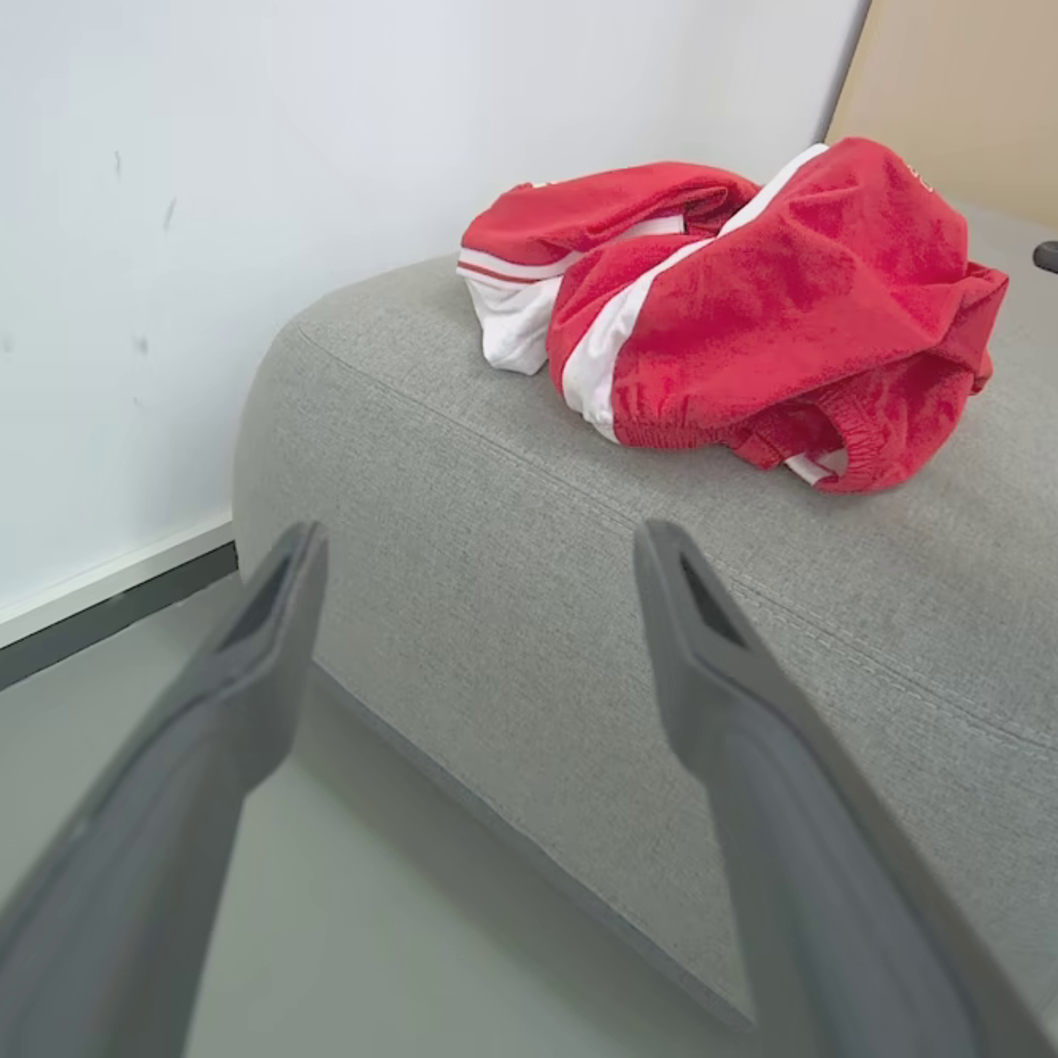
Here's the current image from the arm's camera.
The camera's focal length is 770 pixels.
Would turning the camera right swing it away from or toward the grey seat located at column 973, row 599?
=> toward
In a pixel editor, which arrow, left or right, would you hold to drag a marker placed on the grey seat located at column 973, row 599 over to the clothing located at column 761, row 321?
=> left
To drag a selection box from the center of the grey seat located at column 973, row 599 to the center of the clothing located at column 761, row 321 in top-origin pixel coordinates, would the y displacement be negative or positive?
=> negative
